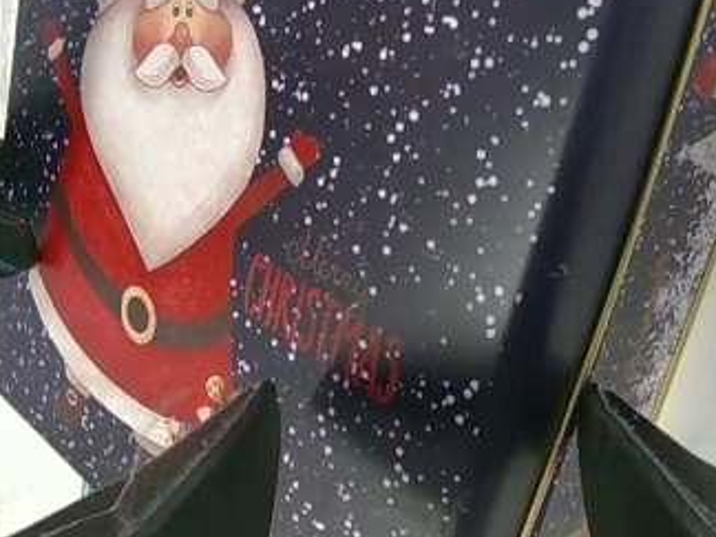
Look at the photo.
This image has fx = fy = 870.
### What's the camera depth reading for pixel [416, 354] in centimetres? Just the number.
13.8

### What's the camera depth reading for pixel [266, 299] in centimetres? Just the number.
16.3

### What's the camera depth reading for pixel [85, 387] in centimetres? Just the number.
21.6

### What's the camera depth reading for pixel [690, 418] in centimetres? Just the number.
17.7

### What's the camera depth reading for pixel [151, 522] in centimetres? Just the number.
9.1

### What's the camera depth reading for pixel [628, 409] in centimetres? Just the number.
12.8

